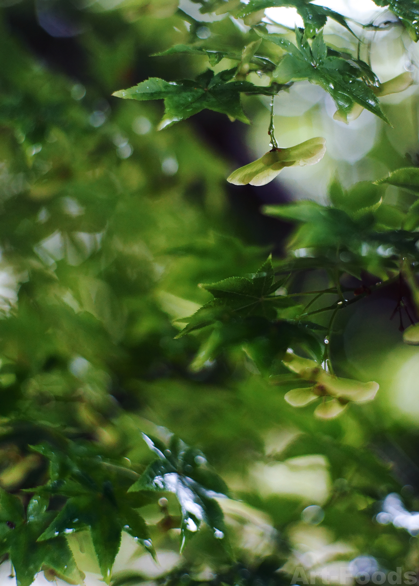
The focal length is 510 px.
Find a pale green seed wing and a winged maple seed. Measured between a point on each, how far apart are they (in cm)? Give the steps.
Pale green seed wing: at (350, 388), depth ≈ 15.0 cm
Winged maple seed: at (278, 162), depth ≈ 15.2 cm
Gap across the image ≈ 7.1 cm
Depth gap = 15.2 − 15.0 = 0.2 cm
Total distance = √(gap across the image² + depth gap²) = √(7.1² + 0.2²) = 7.1 cm
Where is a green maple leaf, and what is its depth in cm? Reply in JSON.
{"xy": [197, 95], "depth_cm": 14.9}
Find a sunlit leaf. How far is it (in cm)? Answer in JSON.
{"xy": [186, 486], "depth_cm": 17.5}
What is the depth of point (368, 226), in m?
0.136
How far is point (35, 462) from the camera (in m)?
0.208
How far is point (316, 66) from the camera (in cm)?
14.0
